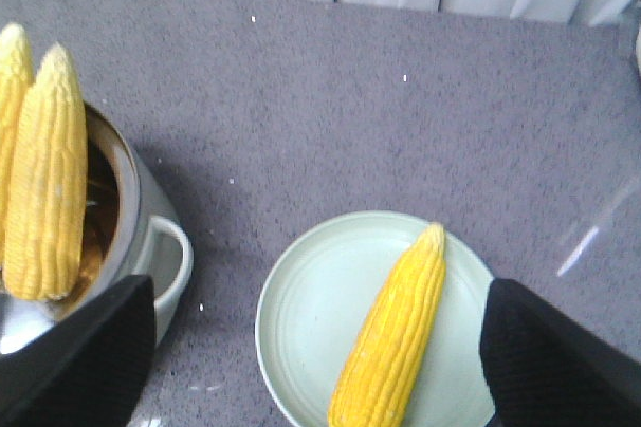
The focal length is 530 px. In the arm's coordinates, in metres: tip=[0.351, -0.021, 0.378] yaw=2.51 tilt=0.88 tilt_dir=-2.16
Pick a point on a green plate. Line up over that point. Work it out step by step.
Green plate: pixel (322, 285)
Going straight down, the gripper lands at: (338, 421)
Gap right in the image ≈ -0.014 m
Gap up in the image ≈ 0.105 m
Image right, in the arm's axes = (cos(yaw), sin(yaw)) = (cos(2.51), sin(2.51)) = (-0.807, 0.590)
Image up, in the arm's axes = (-sin(yaw), cos(yaw)) = (-0.590, -0.807)
Move = gap right × image right + gap up × image up = -0.014 × (-0.807, 0.590) + 0.105 × (-0.590, -0.807) = (-0.051, -0.093) m
Goal = tip + move = (0.351, -0.021) + (-0.051, -0.093) = (0.300, -0.114) m
Length of the move = √((-0.051)² + (-0.093)²) = 0.106 m
Lined up to begin with (within 0.02 m)? 0.106 ≥ 0.02, so no
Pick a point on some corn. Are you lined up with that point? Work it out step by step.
Corn: pixel (371, 395)
Going straight down, the gripper lands at: (338, 421)
Gap right in the image ≈ 0.022 m
Gap up in the image ≈ 0.015 m
Image right, in the arm's axes = (cos(yaw), sin(yaw)) = (cos(2.51), sin(2.51)) = (-0.807, 0.590)
Image up, in the arm's axes = (-sin(yaw), cos(yaw)) = (-0.590, -0.807)
Move = gap right × image right + gap up × image up = 0.022 × (-0.807, 0.590) + 0.015 × (-0.590, -0.807) = (-0.027, 0.001) m
Goal = tip + move = (0.351, -0.021) + (-0.027, 0.001) = (0.324, -0.020) m
Length of the move = √((-0.027)² + 0.001²) = 0.027 m
Lined up (within 0.02 m)? 0.027 ≥ 0.02, so no
